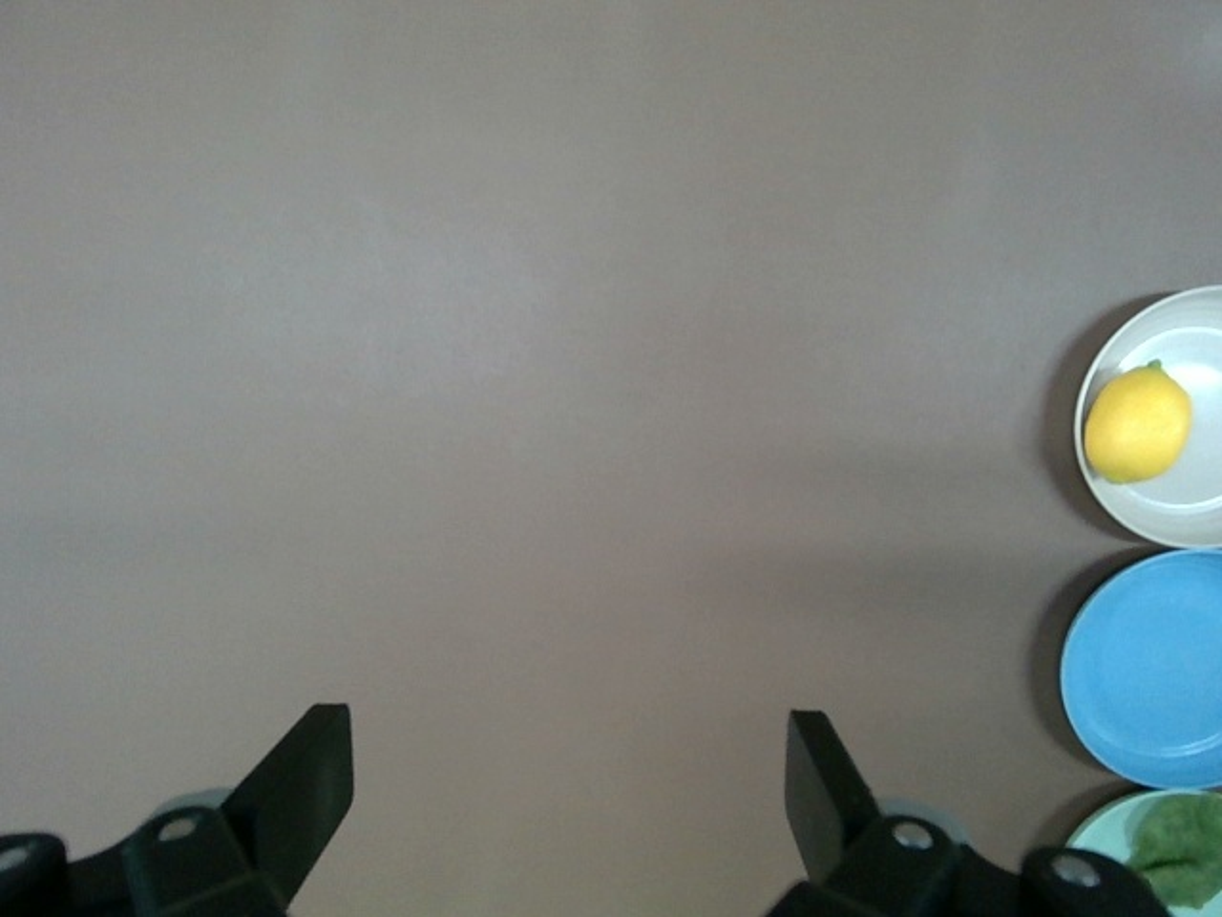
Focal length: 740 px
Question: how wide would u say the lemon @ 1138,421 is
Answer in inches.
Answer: 3.2 inches

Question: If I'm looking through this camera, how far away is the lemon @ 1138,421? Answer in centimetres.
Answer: 52.4 centimetres

